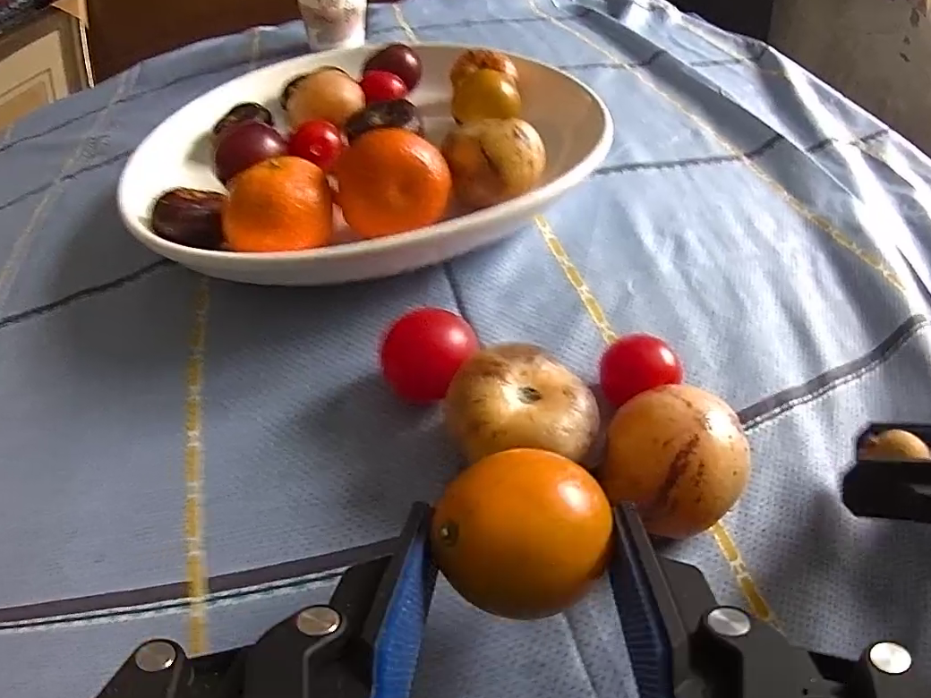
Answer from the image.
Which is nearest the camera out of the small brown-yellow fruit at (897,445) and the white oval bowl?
The small brown-yellow fruit.
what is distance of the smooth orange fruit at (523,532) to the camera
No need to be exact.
About 103 millimetres.
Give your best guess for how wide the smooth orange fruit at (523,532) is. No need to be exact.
About 37 millimetres.
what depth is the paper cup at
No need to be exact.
About 385 millimetres.
